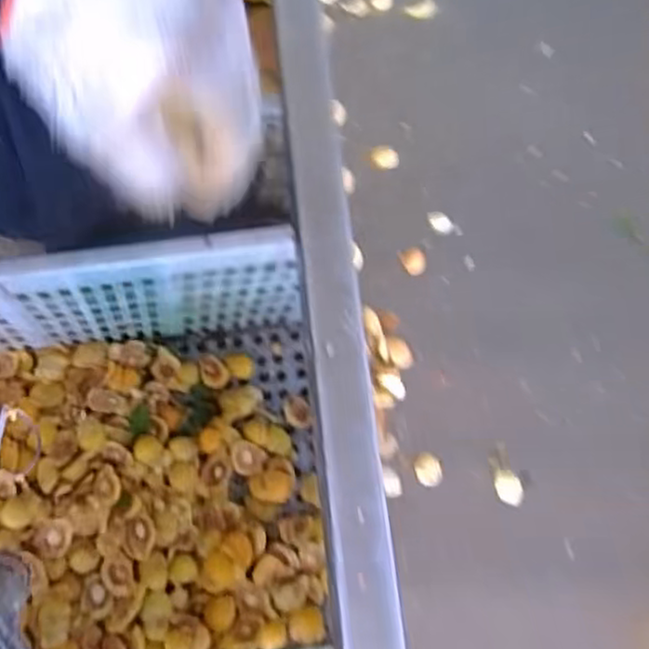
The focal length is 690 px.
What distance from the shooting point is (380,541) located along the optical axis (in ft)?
1.081

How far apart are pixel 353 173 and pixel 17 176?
218mm

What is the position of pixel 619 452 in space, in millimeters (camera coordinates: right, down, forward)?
(149, 61, 418)

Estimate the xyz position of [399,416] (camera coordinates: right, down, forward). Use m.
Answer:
(0.036, 0.045, 0.399)

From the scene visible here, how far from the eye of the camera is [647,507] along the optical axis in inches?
16.36

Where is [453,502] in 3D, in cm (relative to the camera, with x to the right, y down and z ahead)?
(6.1, 8.7, 39.6)

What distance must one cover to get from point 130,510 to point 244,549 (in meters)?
0.117

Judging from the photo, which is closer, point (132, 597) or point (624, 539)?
point (624, 539)

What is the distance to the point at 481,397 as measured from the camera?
413mm

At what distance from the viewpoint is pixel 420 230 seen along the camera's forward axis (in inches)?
16.91

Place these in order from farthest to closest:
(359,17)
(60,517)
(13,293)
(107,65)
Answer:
1. (60,517)
2. (13,293)
3. (359,17)
4. (107,65)

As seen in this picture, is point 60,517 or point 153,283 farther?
point 60,517

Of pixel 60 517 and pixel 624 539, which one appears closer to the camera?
pixel 624 539

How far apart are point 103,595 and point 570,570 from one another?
1.484 feet

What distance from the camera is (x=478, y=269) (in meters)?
0.430

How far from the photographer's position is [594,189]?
0.459 metres

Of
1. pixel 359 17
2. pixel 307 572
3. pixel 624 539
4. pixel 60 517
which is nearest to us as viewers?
pixel 624 539

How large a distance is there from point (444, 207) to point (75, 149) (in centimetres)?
24.9

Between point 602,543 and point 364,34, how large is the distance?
0.328 meters

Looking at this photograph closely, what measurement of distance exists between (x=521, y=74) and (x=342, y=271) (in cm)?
21.0

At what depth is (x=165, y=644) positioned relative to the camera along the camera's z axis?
0.680m

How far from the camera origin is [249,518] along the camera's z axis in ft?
2.446

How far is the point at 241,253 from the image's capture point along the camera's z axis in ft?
1.790
